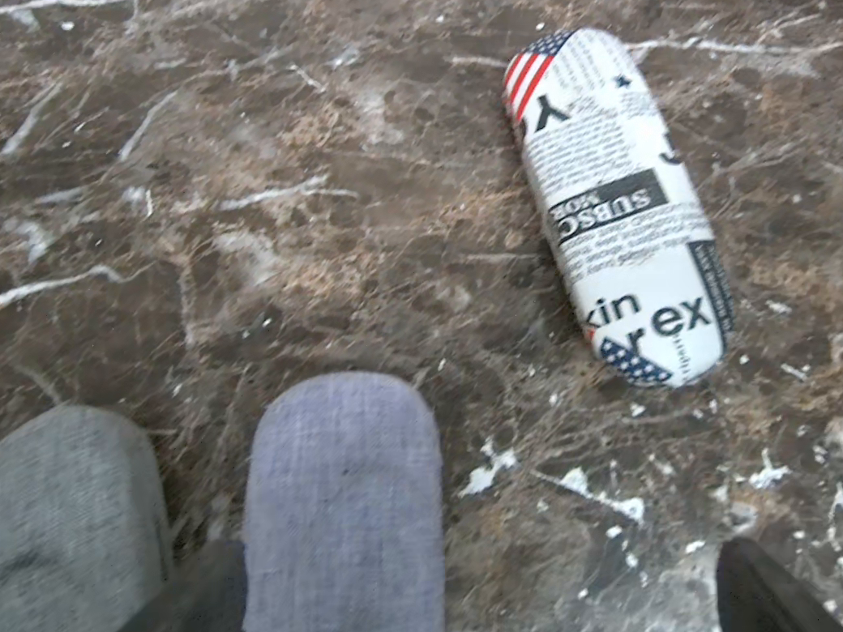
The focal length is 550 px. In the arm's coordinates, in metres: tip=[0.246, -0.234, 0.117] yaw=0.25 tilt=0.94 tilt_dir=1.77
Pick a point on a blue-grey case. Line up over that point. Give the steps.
Blue-grey case: at (342, 553)
Where the gripper would land: (460, 564)
Gap right in the image ≈ -0.035 m
Gap up in the image ≈ 0.003 m
Image right, in the arm's axes = (cos(yaw), sin(yaw)) = (cos(0.25), sin(0.25)) = (0.969, 0.247)
Image up, in the arm's axes = (-sin(yaw), cos(yaw)) = (-0.247, 0.969)
Move = gap right × image right + gap up × image up = -0.035 × (0.969, 0.247) + 0.003 × (-0.247, 0.969) = (-0.035, -0.006) m
Target = tip + move = (0.246, -0.234) + (-0.035, -0.006) = (0.211, -0.240) m
Distance to move = √((-0.035)² + (-0.006)²) = 0.036 m
Lined up before moving (within 0.02 m)? 0.036 ≥ 0.02, so no
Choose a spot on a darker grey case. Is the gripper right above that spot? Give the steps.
Darker grey case: at (42, 569)
Where the gripper would land: (460, 564)
Gap right in the image ≈ -0.122 m
Gap up in the image ≈ -0.001 m
Image right, in the arm's axes = (cos(yaw), sin(yaw)) = (cos(0.25), sin(0.25)) = (0.969, 0.247)
Image up, in the arm's axes = (-sin(yaw), cos(yaw)) = (-0.247, 0.969)
Move = gap right × image right + gap up × image up = -0.122 × (0.969, 0.247) + (-0.001) × (-0.247, 0.969) = (-0.118, -0.031) m
Target = tip + move = (0.246, -0.234) + (-0.118, -0.031) = (0.128, -0.265) m
Distance to move = √((-0.118)² + (-0.031)²) = 0.122 m
Lined up (within 0.02 m)? 0.122 ≥ 0.02, so no
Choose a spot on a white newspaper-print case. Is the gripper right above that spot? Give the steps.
White newspaper-print case: at (618, 207)
Where the gripper would land: (460, 564)
Gap right in the image ≈ 0.060 m
Gap up in the image ≈ 0.116 m
Image right, in the arm's axes = (cos(yaw), sin(yaw)) = (cos(0.25), sin(0.25)) = (0.969, 0.247)
Image up, in the arm's axes = (-sin(yaw), cos(yaw)) = (-0.247, 0.969)
Move = gap right × image right + gap up × image up = 0.060 × (0.969, 0.247) + 0.116 × (-0.247, 0.969) = (0.029, 0.127) m
Target = tip + move = (0.246, -0.234) + (0.029, 0.127) = (0.275, -0.107) m
Distance to move = √(0.029² + 0.127²) = 0.130 m
Lined up (within 0.02 m)? 0.130 ≥ 0.02, so no
